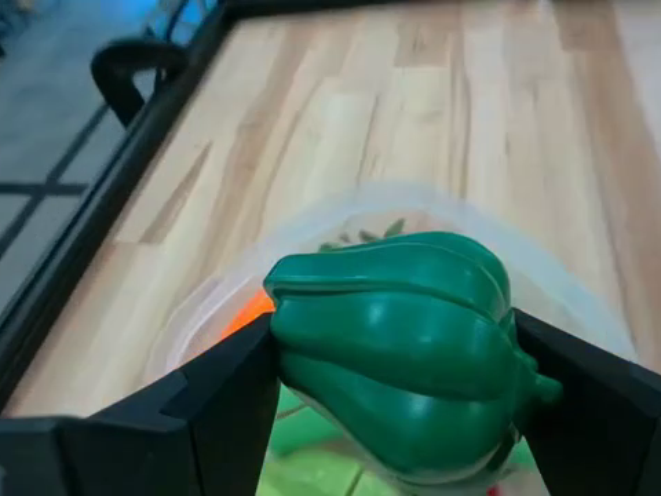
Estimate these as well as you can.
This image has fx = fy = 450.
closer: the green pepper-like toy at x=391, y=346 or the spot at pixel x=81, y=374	green pepper-like toy at x=391, y=346
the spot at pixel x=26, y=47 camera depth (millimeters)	2748
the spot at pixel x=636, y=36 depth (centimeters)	33.2
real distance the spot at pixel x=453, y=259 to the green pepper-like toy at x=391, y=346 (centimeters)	2.1
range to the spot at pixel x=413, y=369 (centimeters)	7.7
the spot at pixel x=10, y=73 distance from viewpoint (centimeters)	258.2
